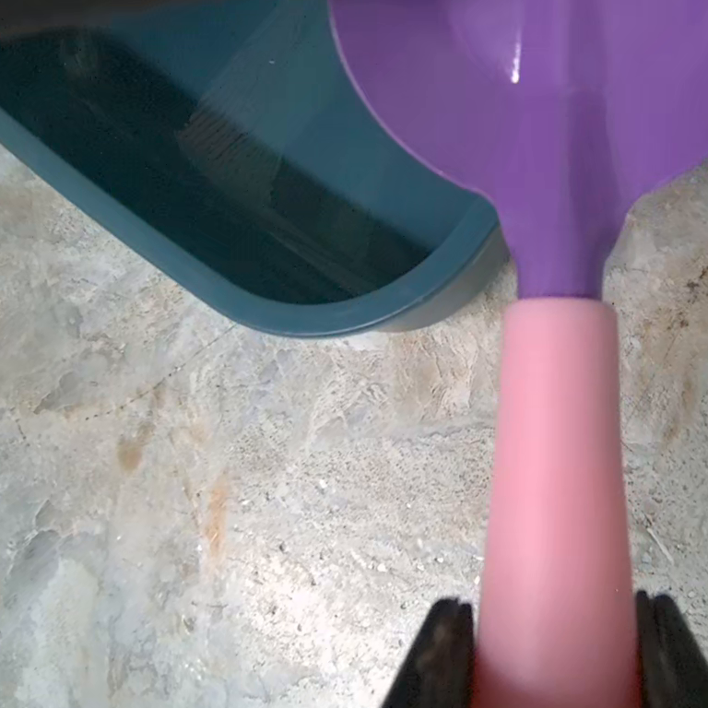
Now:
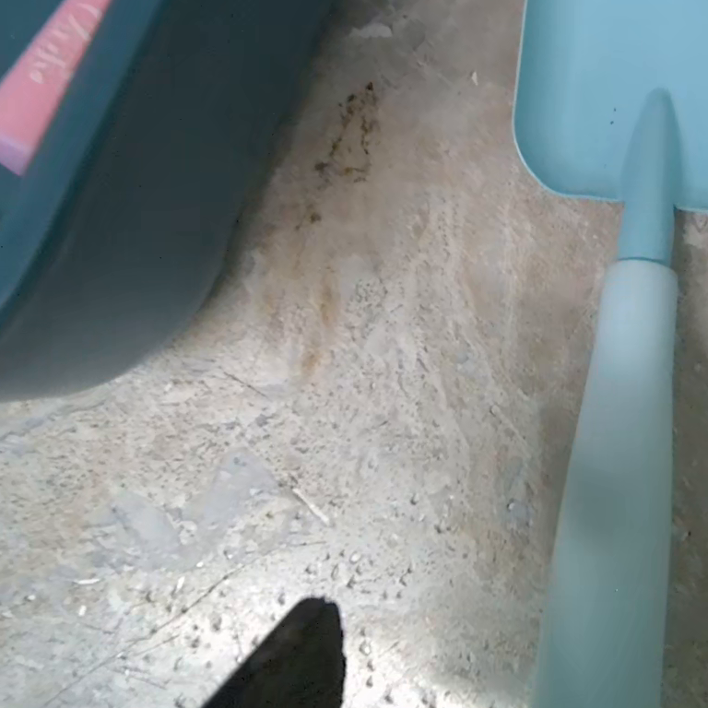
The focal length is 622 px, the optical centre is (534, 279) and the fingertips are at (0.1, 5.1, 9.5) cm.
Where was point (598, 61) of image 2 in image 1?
out of view
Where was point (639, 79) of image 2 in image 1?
out of view
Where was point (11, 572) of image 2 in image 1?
[426, 537]
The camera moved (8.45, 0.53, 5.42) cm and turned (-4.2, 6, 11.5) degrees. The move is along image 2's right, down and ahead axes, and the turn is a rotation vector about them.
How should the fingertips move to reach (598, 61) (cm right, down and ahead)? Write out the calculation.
Same point in image 1: out of view, so can't triangulate
Depth by eye ~ 15.9 cm
Right of the camera ~ 1.6 cm
Down from the camera ~ -5.2 cm
From the fingertips = (right, down, depth) - fingertips = (1.6, -5.2, 15.9) - (0.1, 5.1, 9.5) = (1.5, -10.3, 6.4) cm
Between the fingers? no
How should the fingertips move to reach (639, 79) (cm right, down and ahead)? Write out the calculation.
Same point in image 1: out of view, so can't triangulate
Depth by eye ~ 15.8 cm
Right of the camera ~ 2.7 cm
Down from the camera ~ -4.7 cm
From the fingertips = (right, down, depth) - fingertips = (2.7, -4.7, 15.8) - (0.1, 5.1, 9.5) = (2.6, -9.8, 6.3) cm
Between the fingers? no
